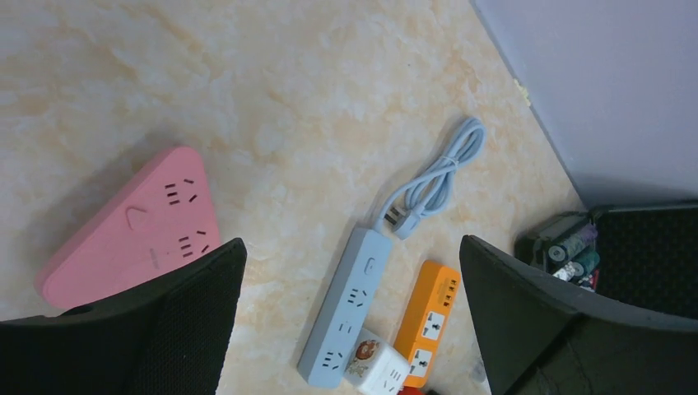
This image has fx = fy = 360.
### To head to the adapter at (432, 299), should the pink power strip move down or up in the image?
down

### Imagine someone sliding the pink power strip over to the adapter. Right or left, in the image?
right

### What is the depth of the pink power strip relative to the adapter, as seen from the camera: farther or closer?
closer

